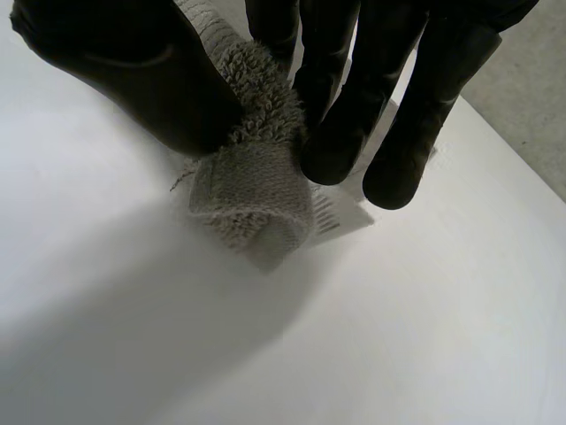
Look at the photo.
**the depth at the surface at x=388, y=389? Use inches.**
7.4

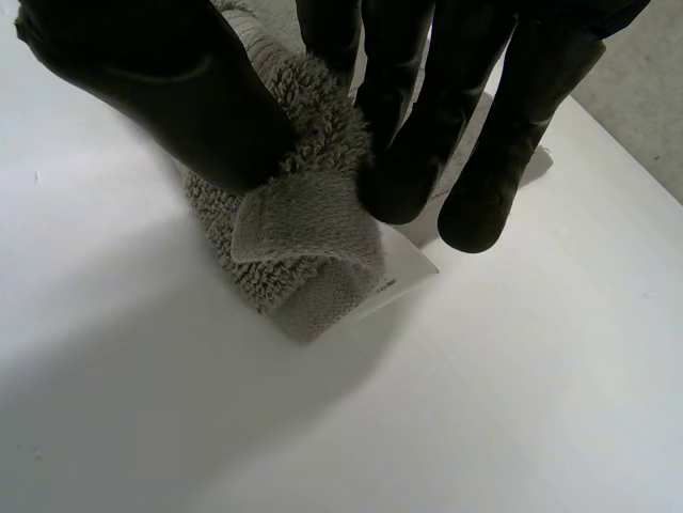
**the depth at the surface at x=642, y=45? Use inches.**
20.4

